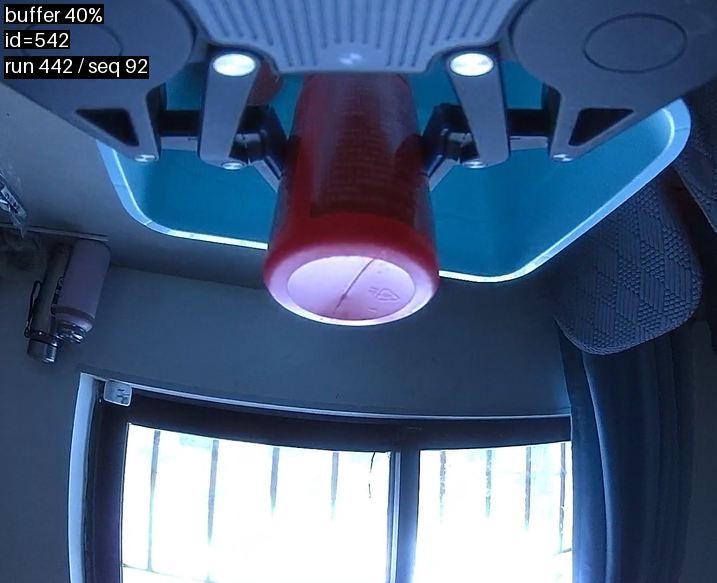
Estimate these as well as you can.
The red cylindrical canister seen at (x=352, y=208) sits 0.086 meters from the camera.
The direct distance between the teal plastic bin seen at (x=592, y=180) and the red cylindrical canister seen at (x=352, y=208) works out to 0.212 meters.
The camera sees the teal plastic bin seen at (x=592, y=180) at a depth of 0.223 meters.
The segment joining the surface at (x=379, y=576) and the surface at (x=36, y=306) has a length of 0.981 meters.
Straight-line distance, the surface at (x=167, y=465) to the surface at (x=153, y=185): 0.795 meters.
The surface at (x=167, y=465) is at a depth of 0.812 meters.
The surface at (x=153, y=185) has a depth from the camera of 0.257 meters.
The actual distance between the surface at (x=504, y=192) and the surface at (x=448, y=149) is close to 0.249 meters.
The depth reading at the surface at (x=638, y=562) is 0.637 meters.
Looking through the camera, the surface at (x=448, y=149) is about 0.098 meters away.
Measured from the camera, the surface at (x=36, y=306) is 0.618 meters away.
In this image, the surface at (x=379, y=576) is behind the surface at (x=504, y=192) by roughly 0.493 meters.
